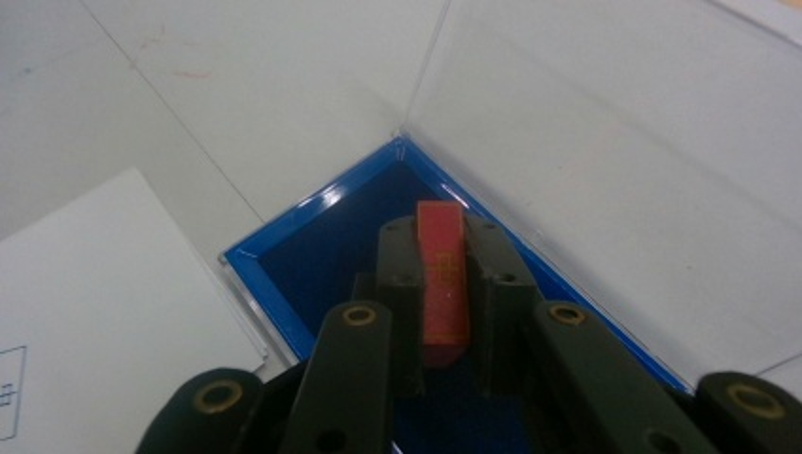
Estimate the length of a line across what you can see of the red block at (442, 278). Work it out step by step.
True size ≈ 4.0 cm
Edges: (439, 200), (447, 364)
Apparent size = sqrt((447 - 439)^2 + (364 - 200)^2) = 164 px
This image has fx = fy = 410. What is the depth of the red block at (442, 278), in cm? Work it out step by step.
Distance from the camera = focal length * true size / apparent size = 410 * 4.0 / 164 = 10.0 cm
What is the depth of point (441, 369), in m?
0.12
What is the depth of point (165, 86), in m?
0.20
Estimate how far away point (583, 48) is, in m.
0.21
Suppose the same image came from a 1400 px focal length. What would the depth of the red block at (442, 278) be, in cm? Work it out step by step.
Distance from the camera = focal length * true size / apparent size = 1400 * 4.0 / 164 = 34.1 cm
